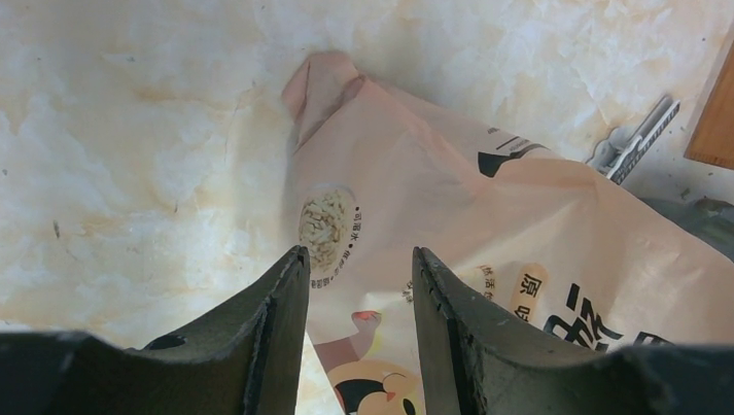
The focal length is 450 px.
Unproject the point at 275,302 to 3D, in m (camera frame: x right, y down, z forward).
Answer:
(-0.020, 0.020, 0.096)

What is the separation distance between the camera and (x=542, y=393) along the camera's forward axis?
4.8 centimetres

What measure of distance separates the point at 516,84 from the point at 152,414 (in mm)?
303

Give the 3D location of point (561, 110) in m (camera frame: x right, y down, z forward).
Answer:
(0.142, -0.071, 0.326)

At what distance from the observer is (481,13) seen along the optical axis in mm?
271

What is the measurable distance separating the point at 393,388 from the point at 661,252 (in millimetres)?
118

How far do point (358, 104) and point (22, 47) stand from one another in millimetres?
151

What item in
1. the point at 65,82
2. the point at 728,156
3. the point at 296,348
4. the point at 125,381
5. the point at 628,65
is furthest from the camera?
the point at 728,156

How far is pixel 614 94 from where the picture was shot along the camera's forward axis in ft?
1.12

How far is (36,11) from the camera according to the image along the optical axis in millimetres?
184

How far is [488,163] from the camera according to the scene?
7.27 inches

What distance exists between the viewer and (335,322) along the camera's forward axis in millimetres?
207

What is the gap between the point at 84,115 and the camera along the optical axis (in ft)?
0.67

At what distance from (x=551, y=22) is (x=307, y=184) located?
201 mm

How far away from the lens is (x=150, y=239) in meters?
0.24

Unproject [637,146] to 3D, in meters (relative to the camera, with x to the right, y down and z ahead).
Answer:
(0.217, -0.049, 0.356)

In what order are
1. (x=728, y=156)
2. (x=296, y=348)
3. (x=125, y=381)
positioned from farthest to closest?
1. (x=728, y=156)
2. (x=296, y=348)
3. (x=125, y=381)

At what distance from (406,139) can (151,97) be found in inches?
4.93

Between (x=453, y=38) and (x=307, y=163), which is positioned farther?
(x=453, y=38)

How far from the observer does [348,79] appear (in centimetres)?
23.7

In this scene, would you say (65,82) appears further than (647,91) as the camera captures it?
No

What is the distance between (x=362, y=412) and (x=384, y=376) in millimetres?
22

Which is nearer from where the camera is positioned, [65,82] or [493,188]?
[493,188]
